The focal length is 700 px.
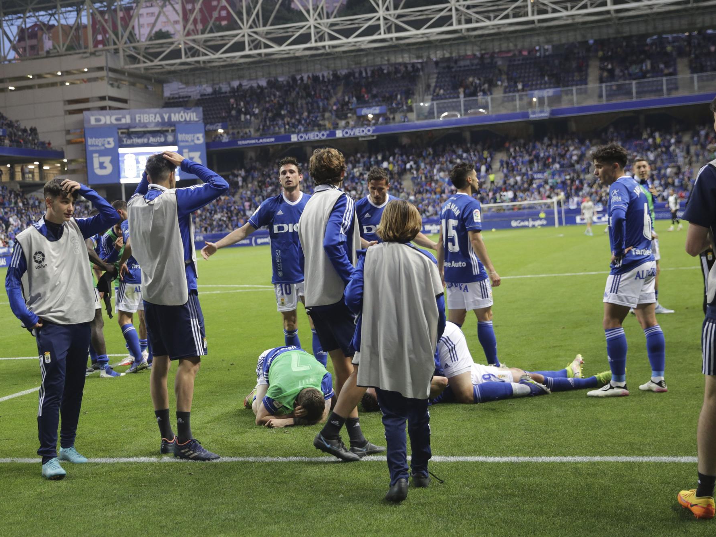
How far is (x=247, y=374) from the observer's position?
871 centimetres

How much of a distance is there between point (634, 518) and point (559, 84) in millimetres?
49723

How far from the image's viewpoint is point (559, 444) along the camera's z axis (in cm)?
518

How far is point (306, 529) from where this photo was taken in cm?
392

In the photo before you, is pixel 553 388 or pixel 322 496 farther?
pixel 553 388

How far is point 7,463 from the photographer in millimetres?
5549

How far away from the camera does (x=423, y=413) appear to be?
4381 mm

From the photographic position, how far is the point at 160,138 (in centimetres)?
4904

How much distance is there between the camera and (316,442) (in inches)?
202

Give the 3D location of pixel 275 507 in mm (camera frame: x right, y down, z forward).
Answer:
(-497, 1448, 4270)

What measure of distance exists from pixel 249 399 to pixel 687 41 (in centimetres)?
5065

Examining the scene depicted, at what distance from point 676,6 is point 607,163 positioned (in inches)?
1732

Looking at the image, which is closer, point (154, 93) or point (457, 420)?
point (457, 420)

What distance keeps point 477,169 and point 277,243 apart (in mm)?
42103

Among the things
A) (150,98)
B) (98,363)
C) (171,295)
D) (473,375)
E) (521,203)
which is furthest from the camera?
(150,98)

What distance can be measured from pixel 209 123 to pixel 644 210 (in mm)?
52995

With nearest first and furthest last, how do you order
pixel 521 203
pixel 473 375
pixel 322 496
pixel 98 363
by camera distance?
pixel 322 496 < pixel 473 375 < pixel 98 363 < pixel 521 203

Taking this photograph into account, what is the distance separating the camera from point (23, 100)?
54583mm

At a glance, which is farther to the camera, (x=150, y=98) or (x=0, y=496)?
(x=150, y=98)

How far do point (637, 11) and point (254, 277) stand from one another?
35.1 metres

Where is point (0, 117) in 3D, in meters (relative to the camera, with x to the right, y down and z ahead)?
(-26.04, -11.01, 51.78)

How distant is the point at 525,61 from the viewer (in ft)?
169

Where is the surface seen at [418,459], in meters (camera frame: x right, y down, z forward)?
(0.38, 1.22, 4.50)
